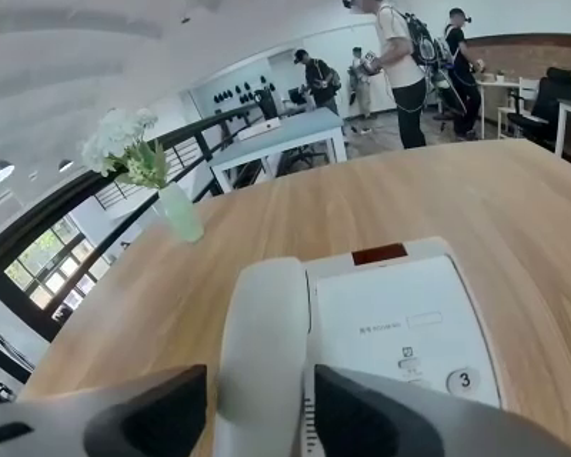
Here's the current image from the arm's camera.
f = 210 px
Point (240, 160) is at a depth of 121 cm.
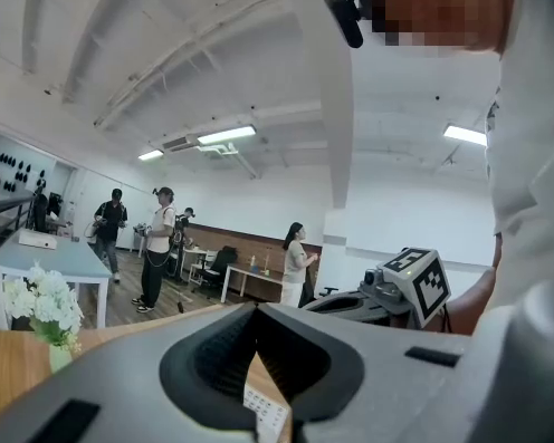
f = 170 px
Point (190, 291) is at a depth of 281 cm.
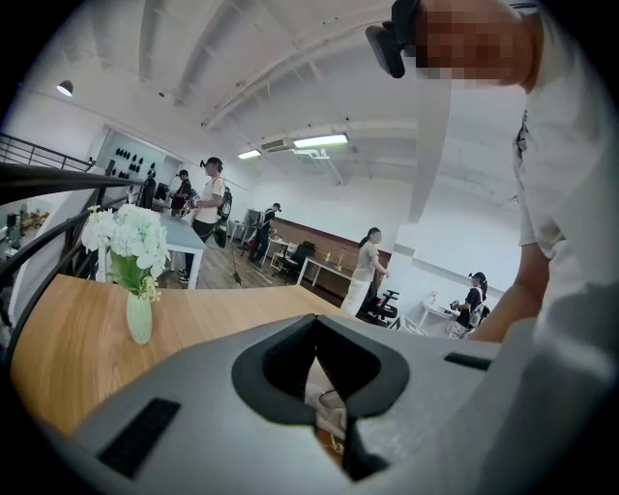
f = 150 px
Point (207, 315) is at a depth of 37 cm.
